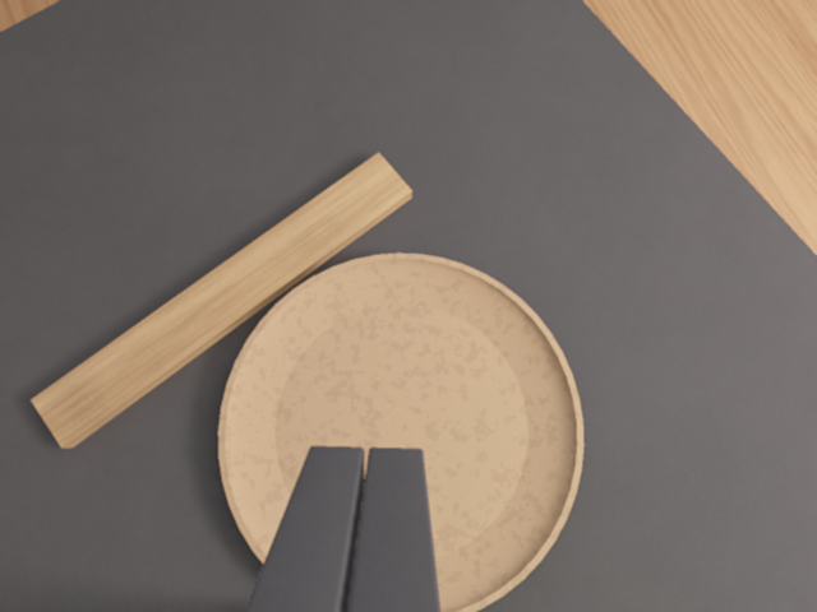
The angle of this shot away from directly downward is 13 degrees.
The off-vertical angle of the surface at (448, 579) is 71 degrees.
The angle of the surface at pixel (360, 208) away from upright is 90 degrees.
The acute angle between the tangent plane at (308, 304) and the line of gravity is 66 degrees.
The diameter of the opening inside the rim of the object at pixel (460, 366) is 14 centimeters.
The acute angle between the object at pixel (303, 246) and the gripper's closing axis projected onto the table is 40 degrees.
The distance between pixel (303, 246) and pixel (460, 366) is 8 centimeters.
